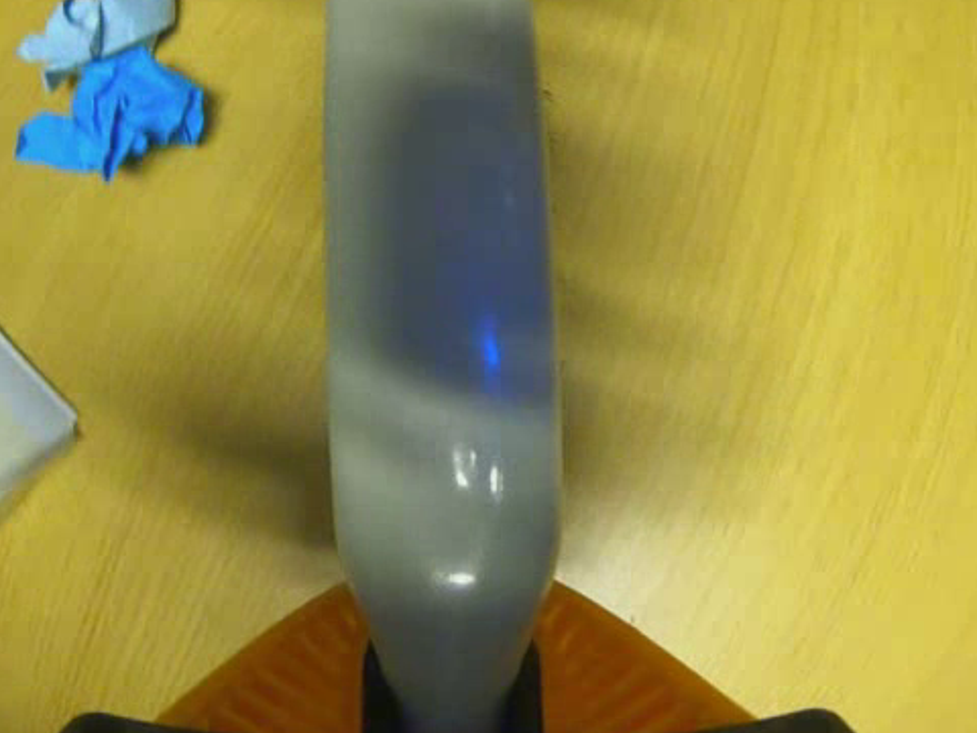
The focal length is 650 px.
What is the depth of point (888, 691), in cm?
14.8
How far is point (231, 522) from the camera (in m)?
0.172
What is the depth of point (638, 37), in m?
0.191
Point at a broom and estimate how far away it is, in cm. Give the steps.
Location: (438, 318)
Endpoints: (333, 471), (561, 464)
Span in the image = sqrt((561 - 333)**2 + (471 - 464)**2) = 228 px
Physical span ~ 3.5 cm
Distance from the camera = focal length * physical span / span in the image = 650 * 3.5 / 228 = 10.0 cm
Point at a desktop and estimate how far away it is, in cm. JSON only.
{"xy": [861, 318], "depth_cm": 17.3}
